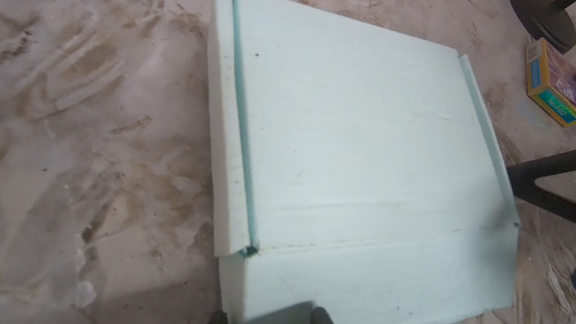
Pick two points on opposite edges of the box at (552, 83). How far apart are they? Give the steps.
Actual size: about 10.1 cm
Opposite edges: (542, 38), (561, 124)
Apparent size = sqrt((561 - 542)^2 + (124 - 38)^2) = 88 px
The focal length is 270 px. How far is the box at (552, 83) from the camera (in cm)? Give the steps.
Distance from the camera = focal length * actual size / apparent size = 270 * 10.1 / 88 = 31.0 cm
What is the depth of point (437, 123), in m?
0.147
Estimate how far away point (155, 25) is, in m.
0.148
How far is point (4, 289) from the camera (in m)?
0.092
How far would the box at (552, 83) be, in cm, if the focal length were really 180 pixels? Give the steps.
Distance from the camera = focal length * actual size / apparent size = 180 * 10.1 / 88 = 20.7 cm
